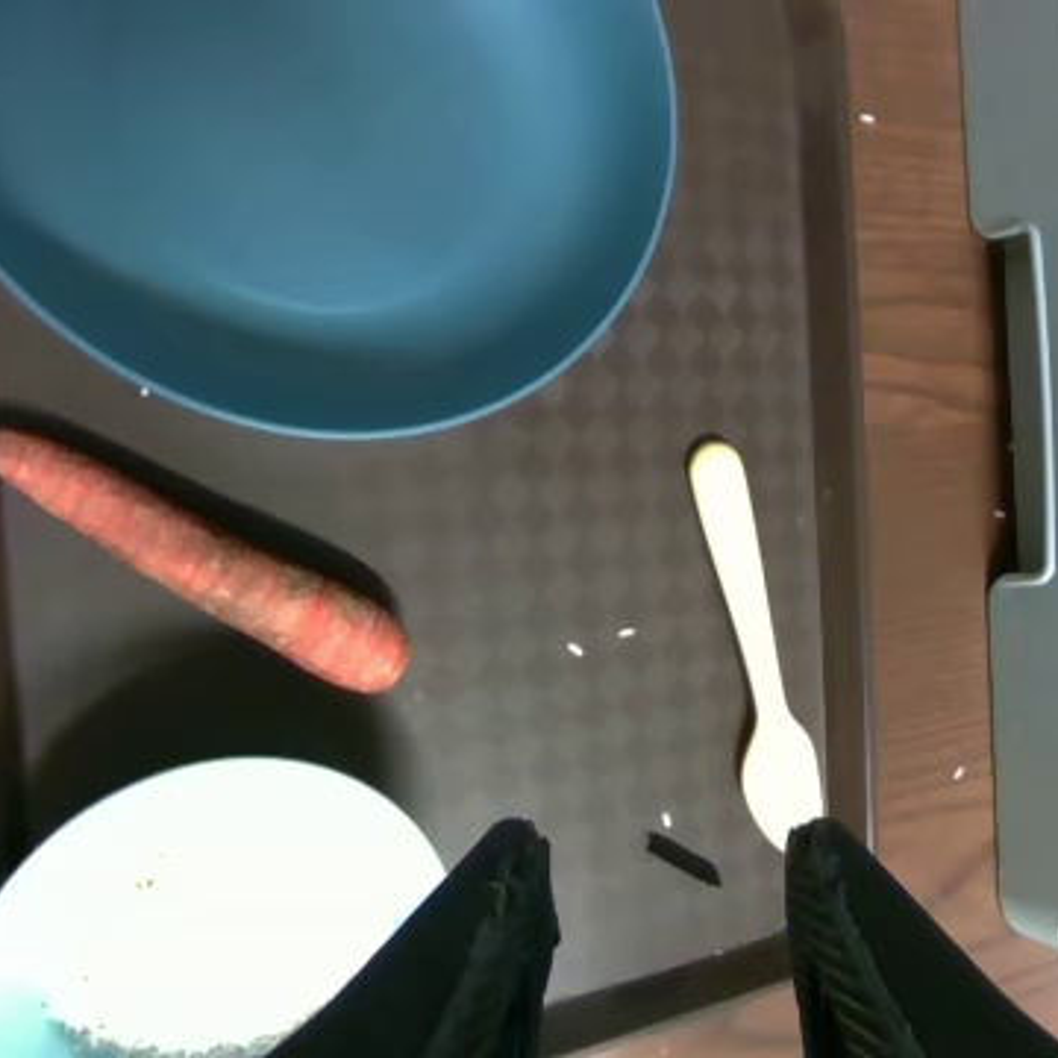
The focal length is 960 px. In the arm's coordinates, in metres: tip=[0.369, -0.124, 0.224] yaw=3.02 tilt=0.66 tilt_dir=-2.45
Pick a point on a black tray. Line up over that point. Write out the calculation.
Black tray: pixel (512, 518)
Going straight down, the gripper lands at: (324, 649)
Error right in the image ≈ 0.065 m
Error up in the image ≈ 0.039 m
Image right, in the arm's axes = (cos(yaw), sin(yaw)) = (cos(3.02), sin(3.02)) = (-0.993, 0.121)
Image up, in the arm's axes = (-sin(yaw), cos(yaw)) = (-0.121, -0.993)
Move = error right × image right + error up × image up = 0.065 × (-0.993, 0.121) + 0.039 × (-0.121, -0.993) = (-0.069, -0.031) m
Goal = tip + move = (0.369, -0.124) + (-0.069, -0.031) = (0.300, -0.155) m
Length of the move = √((-0.069)² + (-0.031)²) = 0.076 m
Already lined up (within 0.02 m)? 0.076 ≥ 0.02, so no
